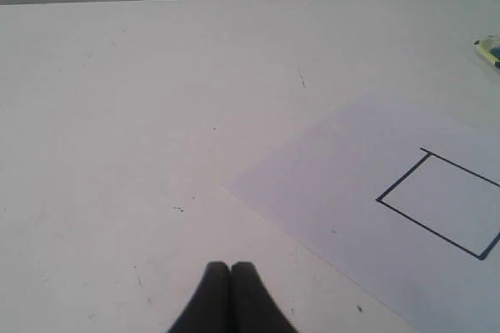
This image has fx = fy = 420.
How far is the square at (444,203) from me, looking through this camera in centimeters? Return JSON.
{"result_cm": 31.9}
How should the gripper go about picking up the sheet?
It should lift a corner or edge of the sheet gently, so that it doesn't crease or tear.
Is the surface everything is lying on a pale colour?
Yes, the surface is a pale, whitish colour.
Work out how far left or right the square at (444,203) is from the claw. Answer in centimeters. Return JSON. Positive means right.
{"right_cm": 16.4}
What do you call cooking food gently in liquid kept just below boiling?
Simmering
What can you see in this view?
I can see a pale surface with small dark marks, a white sheet with a black outline drawn on it, part of a yellow and dark object at the right edge, and the dark tips of the gripper.
